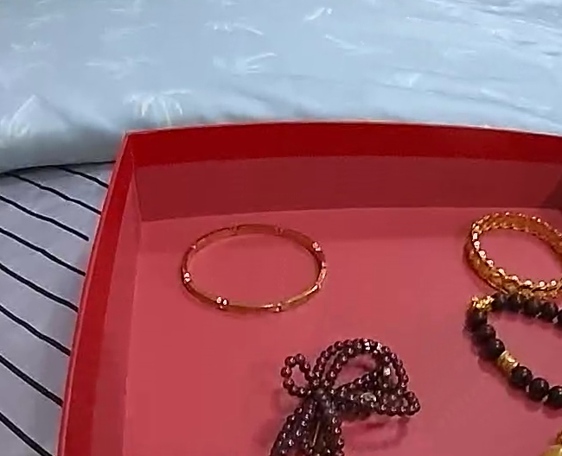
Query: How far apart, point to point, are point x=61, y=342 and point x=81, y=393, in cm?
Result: 7.6 cm
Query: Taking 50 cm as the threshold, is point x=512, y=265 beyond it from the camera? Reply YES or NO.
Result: NO
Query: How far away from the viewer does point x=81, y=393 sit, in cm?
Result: 12.8 cm
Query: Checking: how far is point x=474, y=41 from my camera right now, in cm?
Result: 43.0 cm
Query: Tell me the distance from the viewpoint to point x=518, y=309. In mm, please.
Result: 210 mm
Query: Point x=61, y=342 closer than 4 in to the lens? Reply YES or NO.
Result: NO
